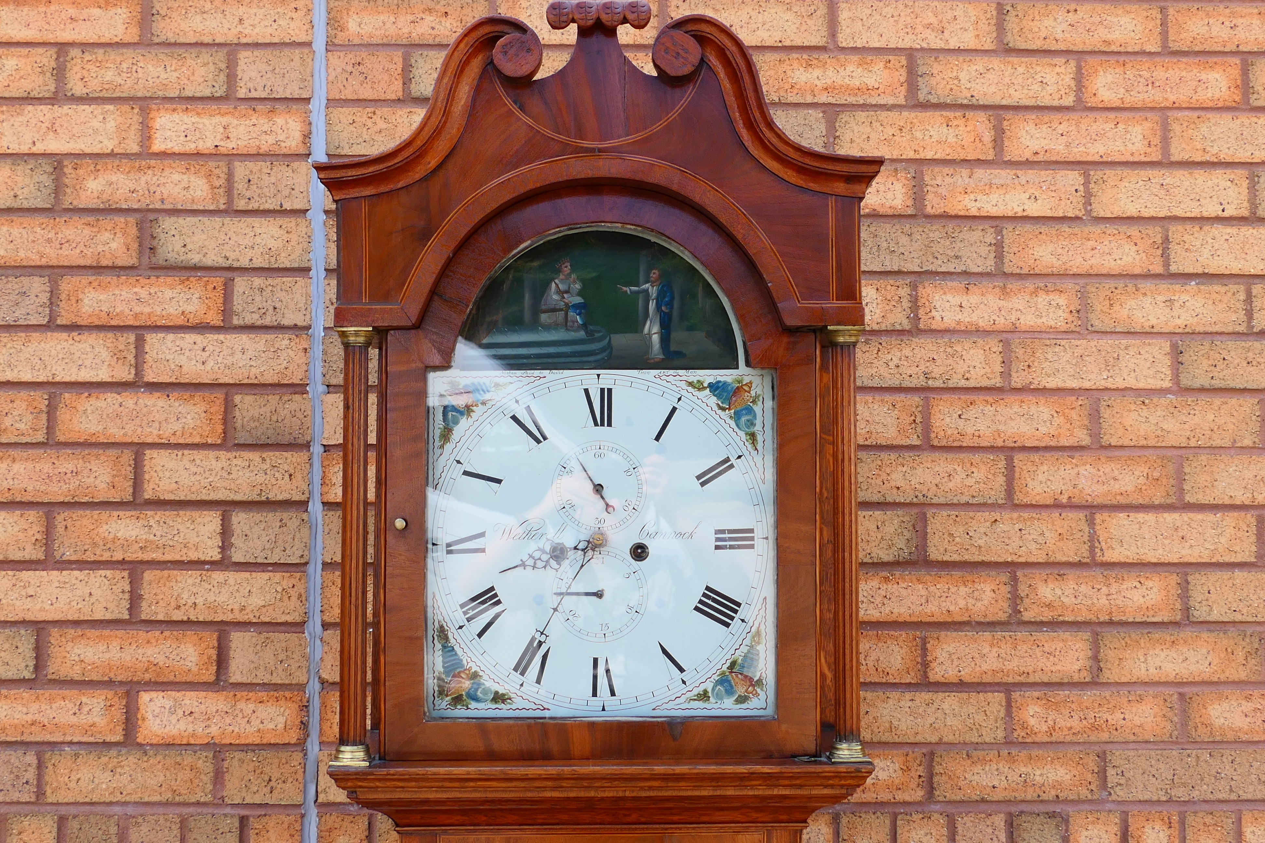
- the orange brick near [132, 655] long side (centimetres): 21
- the seconds subdial physical width (centimetres): 9
- the white enamel dial near [601, 545] distance to camera (centimetres): 145
- the seconds subdial near [598, 487] to the white enamel dial near [601, 545] straight line (centimetres): 6
- width (the white enamel dial near [601, 545]) (centimetres): 38
